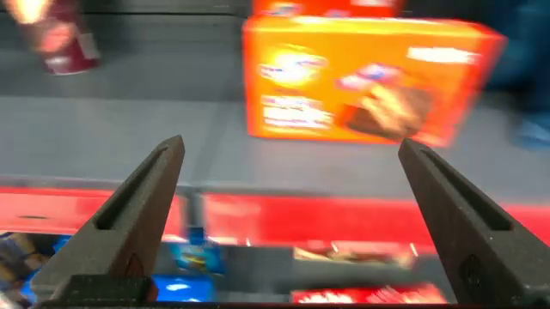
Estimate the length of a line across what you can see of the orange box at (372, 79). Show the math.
Real span ~ 11.0 cm
Edge pixels: (370, 142), (374, 18)
Span in pixels = sqrt((374 - 370)**2 + (142 - 18)**2) = 124 px
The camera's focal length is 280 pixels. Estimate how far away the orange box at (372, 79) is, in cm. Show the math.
Distance = focal length * real span / span in pixels = 280 * 11.0 / 124 = 24.8 cm
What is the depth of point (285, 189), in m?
0.227
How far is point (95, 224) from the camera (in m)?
0.076
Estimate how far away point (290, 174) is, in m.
0.240
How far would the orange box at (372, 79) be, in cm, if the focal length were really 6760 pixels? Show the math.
Distance = focal length * real span / span in pixels = 6760 * 11.0 / 124 = 599.7 cm
